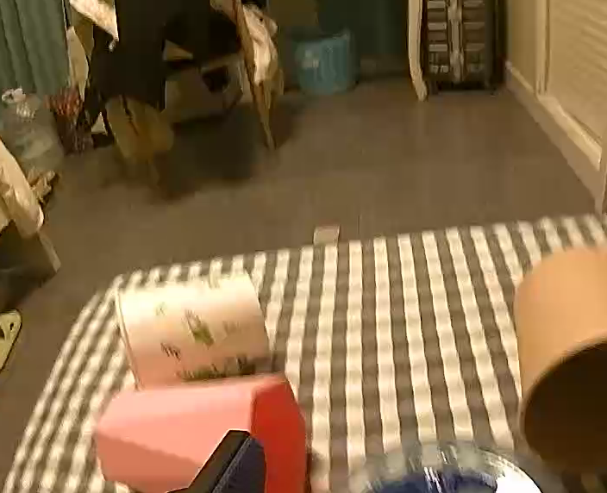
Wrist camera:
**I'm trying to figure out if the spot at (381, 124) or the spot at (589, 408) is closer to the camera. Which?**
The spot at (589, 408).

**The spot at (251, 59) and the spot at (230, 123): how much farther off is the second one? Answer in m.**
Approx. 0.61 m.

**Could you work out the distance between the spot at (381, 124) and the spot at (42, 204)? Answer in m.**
Approx. 1.50 m.

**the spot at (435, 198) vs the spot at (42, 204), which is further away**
The spot at (42, 204).

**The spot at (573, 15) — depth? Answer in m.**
Approx. 1.40 m.

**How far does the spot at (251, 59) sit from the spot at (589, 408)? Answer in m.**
Approx. 1.76 m.

